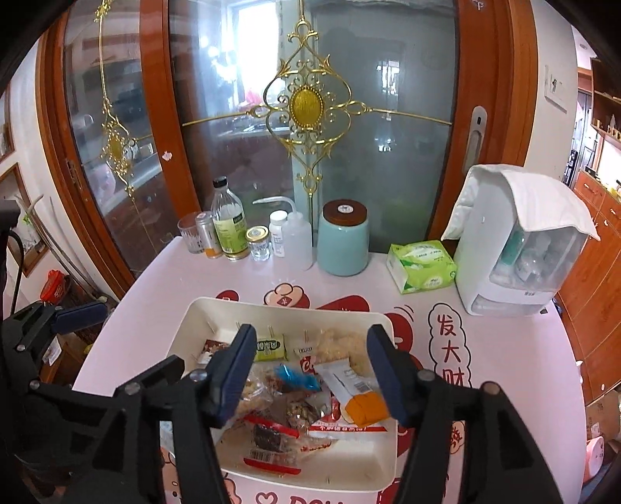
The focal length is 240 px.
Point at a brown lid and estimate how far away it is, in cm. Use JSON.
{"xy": [345, 213], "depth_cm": 44.1}
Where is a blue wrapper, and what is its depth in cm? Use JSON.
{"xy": [297, 378], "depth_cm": 29.6}
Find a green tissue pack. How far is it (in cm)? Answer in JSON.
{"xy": [421, 266], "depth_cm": 43.1}
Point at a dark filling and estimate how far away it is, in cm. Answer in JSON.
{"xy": [272, 438], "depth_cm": 23.6}
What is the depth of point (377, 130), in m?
0.400
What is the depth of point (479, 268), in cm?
35.1
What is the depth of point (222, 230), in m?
0.496
